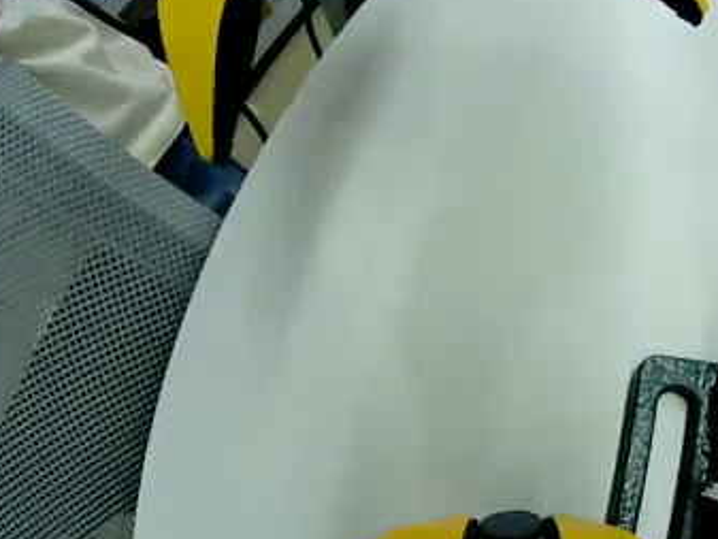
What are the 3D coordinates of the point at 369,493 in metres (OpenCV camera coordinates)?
(0.000, 0.071, 0.134)

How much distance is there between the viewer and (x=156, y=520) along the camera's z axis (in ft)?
0.531

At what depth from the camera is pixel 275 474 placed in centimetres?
15.0

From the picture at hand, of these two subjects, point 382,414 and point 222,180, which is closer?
point 382,414

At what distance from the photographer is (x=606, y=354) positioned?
12.4 cm

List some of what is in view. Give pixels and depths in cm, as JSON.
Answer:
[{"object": "small dark rubber stopper", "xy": [506, 527], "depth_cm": 10.6}]

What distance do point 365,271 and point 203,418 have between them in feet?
0.294

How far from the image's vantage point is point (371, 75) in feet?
0.743

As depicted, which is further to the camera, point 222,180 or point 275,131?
point 222,180

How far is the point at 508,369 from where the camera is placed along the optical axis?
0.135 metres

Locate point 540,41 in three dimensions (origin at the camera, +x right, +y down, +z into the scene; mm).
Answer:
(85, -121, 200)

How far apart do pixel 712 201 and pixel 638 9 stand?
0.143m

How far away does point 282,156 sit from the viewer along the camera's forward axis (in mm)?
220

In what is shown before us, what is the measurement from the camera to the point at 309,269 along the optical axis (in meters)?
0.181

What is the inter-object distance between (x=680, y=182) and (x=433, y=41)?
15.2cm

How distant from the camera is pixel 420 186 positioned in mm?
180

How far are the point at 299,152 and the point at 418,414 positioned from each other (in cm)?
13.8

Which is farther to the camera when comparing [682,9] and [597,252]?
[597,252]
